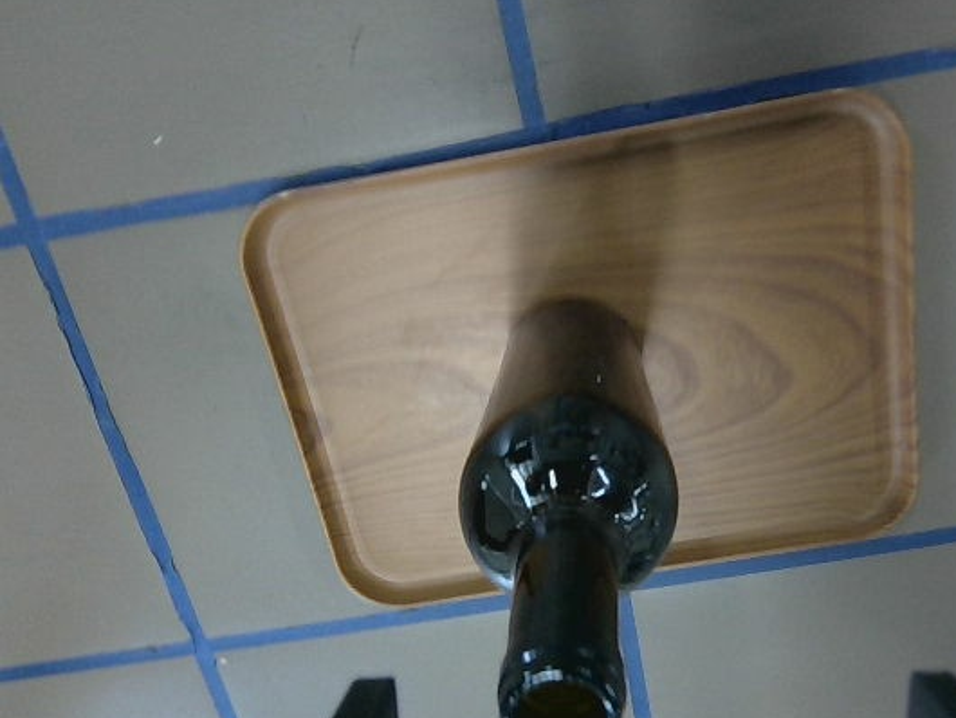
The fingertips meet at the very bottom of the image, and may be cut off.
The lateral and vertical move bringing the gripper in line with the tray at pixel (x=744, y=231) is 62 millimetres right and 108 millimetres up.
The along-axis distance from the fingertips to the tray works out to 251 millimetres.
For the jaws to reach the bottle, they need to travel 17 millimetres left, 24 millimetres up and 84 millimetres forward.
